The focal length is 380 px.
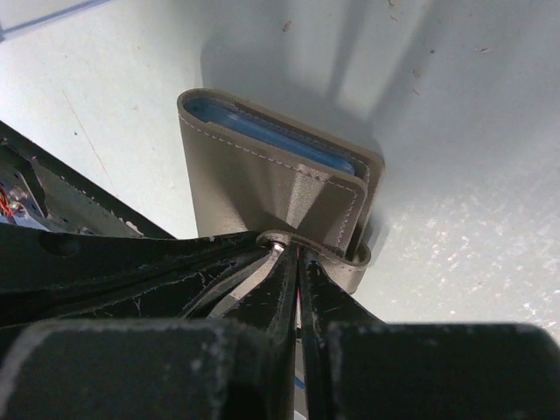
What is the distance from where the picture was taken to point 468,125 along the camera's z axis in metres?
0.097

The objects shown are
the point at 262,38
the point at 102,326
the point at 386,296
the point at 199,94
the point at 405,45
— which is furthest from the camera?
the point at 386,296

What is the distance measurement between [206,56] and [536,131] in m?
0.106

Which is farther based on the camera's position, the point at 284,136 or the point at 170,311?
the point at 284,136

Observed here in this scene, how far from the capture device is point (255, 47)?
0.119 m

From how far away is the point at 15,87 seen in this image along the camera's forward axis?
0.235m

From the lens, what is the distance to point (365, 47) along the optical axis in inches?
3.94

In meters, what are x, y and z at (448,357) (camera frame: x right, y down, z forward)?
(0.015, 0.013, 0.032)

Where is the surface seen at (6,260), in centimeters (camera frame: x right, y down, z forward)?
(-5.4, 1.0, 7.6)

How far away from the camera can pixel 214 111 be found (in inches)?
5.42

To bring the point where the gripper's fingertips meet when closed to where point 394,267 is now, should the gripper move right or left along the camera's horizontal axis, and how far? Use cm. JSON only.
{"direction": "right", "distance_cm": 3.8}

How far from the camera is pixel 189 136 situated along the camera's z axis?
0.447ft

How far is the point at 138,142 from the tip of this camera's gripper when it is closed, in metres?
0.105

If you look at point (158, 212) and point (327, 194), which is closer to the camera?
point (327, 194)

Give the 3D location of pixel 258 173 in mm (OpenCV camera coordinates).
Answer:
(-7, -13, 131)

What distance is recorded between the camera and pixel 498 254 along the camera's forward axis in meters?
0.117

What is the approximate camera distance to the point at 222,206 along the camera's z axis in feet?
0.503

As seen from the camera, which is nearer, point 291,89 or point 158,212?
point 291,89

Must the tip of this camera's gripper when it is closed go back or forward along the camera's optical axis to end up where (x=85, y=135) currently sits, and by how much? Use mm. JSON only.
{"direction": "forward", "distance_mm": 74}

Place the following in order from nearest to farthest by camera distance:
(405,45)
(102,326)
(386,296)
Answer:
1. (102,326)
2. (405,45)
3. (386,296)

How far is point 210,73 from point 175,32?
18 millimetres

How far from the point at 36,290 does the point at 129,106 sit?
12.3 cm

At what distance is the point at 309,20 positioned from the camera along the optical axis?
104 millimetres

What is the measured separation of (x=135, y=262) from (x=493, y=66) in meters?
0.103

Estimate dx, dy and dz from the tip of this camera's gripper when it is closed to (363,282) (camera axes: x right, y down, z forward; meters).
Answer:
(0.030, 0.014, 0.015)

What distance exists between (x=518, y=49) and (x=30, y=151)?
0.318 meters
